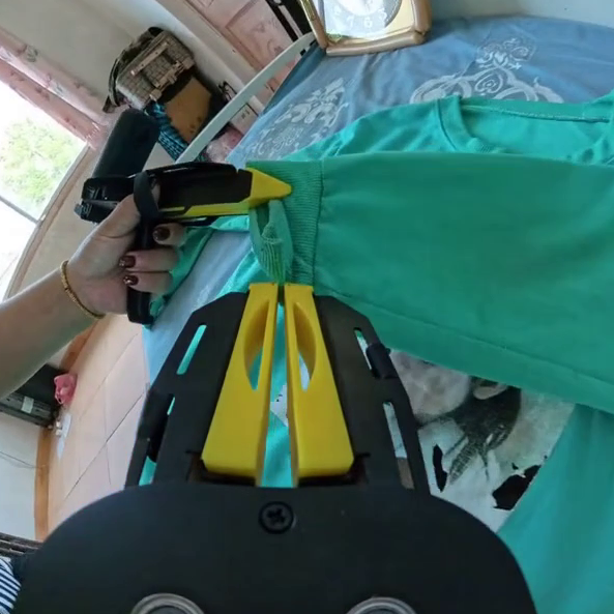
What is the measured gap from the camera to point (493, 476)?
163mm

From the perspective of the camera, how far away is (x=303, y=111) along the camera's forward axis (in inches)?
23.66

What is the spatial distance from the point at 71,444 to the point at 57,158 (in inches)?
120.33

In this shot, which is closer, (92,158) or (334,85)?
(334,85)

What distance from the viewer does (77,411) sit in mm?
2310

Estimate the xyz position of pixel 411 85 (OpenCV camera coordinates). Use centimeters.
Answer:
(19.9, -38.9, 40.9)

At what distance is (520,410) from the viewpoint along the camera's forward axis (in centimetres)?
17.3

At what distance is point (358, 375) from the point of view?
0.082 metres

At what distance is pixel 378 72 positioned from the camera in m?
0.489

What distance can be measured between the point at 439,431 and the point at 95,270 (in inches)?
11.54

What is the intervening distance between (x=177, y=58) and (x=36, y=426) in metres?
4.523

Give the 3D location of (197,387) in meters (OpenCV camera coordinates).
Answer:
(-0.029, 0.022, 0.073)

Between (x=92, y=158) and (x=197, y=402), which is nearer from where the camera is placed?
(x=197, y=402)

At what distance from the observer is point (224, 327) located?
9.2 cm

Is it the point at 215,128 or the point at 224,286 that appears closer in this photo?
the point at 224,286

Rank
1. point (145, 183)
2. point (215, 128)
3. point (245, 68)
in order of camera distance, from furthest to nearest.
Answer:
point (245, 68)
point (215, 128)
point (145, 183)

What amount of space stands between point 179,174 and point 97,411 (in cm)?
271.4

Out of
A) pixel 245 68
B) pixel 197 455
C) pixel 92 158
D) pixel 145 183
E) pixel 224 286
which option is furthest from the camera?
pixel 92 158

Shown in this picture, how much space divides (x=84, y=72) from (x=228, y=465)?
11.405ft

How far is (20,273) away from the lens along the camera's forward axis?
2.182 meters

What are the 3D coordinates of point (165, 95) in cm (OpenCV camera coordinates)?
(-101.0, -155.8, 160.7)

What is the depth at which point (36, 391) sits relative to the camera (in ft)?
8.310

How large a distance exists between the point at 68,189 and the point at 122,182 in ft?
10.688
